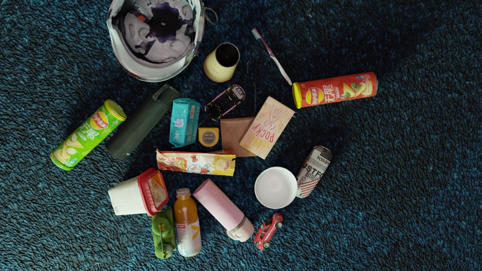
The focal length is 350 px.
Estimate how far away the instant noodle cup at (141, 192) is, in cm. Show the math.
Edges: (113, 210), (165, 184)
True span across the line of sight: about 15.6 cm
Span in pixels = sqrt((165 - 113)^2 + (210 - 184)^2) = 58 px
Depth = focal length * true span / span in pixels = 350 * 15.6 / 58 = 94.1 cm
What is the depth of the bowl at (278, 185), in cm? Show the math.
Edges: (254, 187), (297, 187)
True span across the line of sight: about 12.2 cm
Span in pixels = 297 - 254 = 43 px
Depth = focal length * true span / span in pixels = 350 * 12.2 / 43 = 99.3 cm
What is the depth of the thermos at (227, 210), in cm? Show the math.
Edges: (201, 184), (248, 239)
True span across the line of sight: about 20.6 cm
Span in pixels = sqrt((248 - 201)^2 + (239 - 184)^2) = 72 px
Depth = focal length * true span / span in pixels = 350 * 20.6 / 72 = 100.1 cm
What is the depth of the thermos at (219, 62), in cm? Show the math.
Edges: (222, 42), (222, 82)
True span across the line of sight: about 10.3 cm
Span in pixels = 82 - 42 = 40 px
Depth = focal length * true span / span in pixels = 350 * 10.3 / 40 = 90.1 cm
